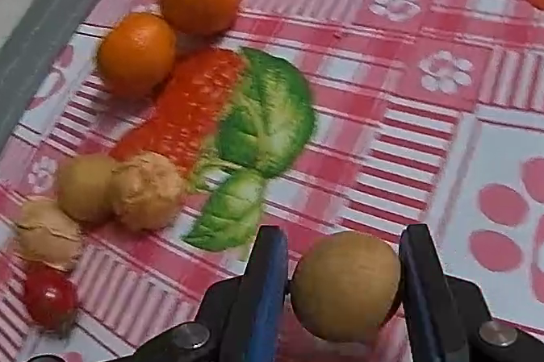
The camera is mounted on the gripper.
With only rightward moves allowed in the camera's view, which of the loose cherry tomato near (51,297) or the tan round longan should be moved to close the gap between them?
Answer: the loose cherry tomato
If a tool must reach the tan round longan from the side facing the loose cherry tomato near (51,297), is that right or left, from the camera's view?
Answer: left
